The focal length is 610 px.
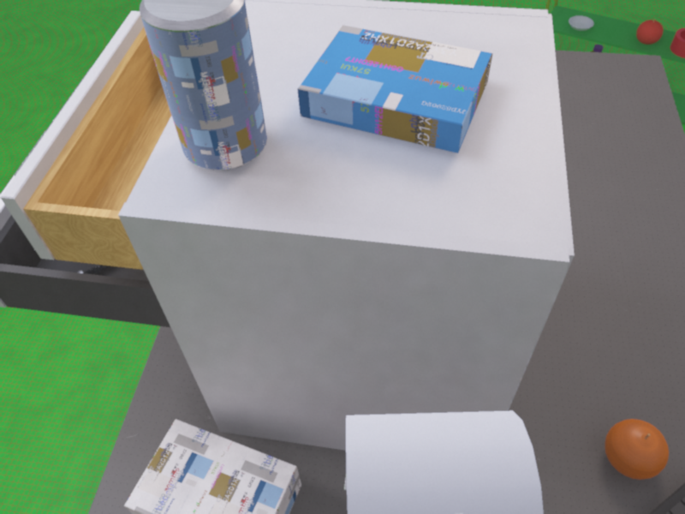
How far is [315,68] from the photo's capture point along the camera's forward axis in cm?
49.0

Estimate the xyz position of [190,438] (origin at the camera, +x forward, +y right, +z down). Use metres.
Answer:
(0.667, -0.166, 0.198)

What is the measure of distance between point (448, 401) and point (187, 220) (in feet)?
0.994

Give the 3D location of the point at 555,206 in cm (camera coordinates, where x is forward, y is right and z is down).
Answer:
(42.6, 14.9, -3.5)

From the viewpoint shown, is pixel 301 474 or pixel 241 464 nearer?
pixel 241 464

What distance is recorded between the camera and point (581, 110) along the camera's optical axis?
109.0 cm

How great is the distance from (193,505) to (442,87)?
1.549 feet

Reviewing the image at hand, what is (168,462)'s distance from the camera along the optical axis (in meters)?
0.651

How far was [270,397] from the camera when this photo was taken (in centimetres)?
63.5

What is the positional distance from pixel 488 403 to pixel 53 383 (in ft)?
4.214

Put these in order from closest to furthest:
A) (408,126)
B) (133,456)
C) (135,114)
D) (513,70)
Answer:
1. (408,126)
2. (513,70)
3. (135,114)
4. (133,456)

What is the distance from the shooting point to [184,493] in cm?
63.0

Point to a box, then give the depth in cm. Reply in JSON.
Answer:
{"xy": [396, 87], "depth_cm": 47.1}

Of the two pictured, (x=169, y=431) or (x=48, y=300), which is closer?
(x=48, y=300)

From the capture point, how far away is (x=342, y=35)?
0.519 metres

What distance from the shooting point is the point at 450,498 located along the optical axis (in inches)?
8.61

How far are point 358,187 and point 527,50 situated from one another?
0.227m

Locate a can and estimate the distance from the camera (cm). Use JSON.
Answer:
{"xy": [208, 79], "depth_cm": 39.3}

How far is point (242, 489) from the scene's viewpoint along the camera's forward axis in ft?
2.068
